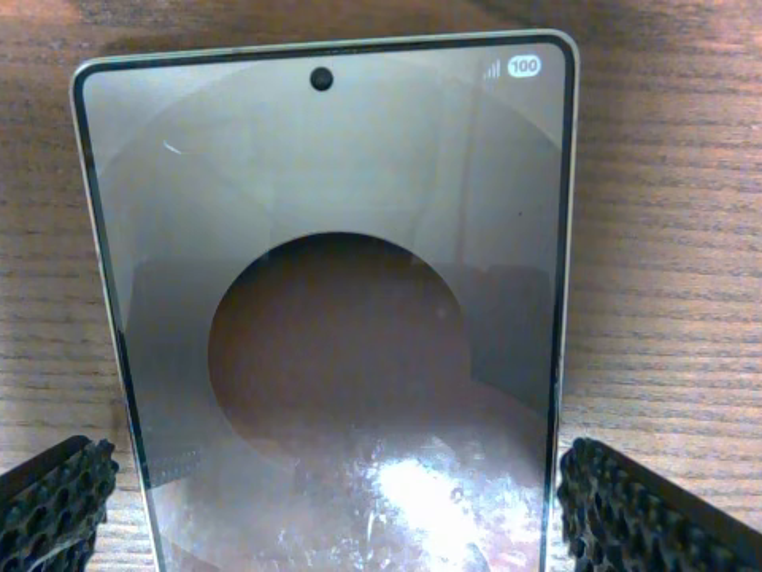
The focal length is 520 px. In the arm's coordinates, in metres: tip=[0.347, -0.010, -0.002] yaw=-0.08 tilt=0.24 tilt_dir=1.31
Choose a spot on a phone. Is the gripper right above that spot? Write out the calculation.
Phone: at (330, 180)
Spot straight below the gripper: (331, 448)
Error right in the image ≈ 0.000 m
Error up in the image ≈ 0.052 m
Image right, in the arm's axes = (cos(yaw), sin(yaw)) = (cos(-0.08), sin(-0.08)) = (0.997, -0.080)
Image up, in the arm's axes = (-sin(yaw), cos(yaw)) = (0.080, 0.997)
Move = error right · image right + error up · image up = 0.000 · (0.997, -0.080) + 0.052 · (0.080, 0.997) = (0.004, 0.052) m
Target = tip + move = (0.347, -0.010) + (0.004, 0.052) = (0.351, 0.042) m
Distance to move = √(0.004² + 0.052²) = 0.052 m
Lined up (within 0.02 m)? 0.052 ≥ 0.02, so no
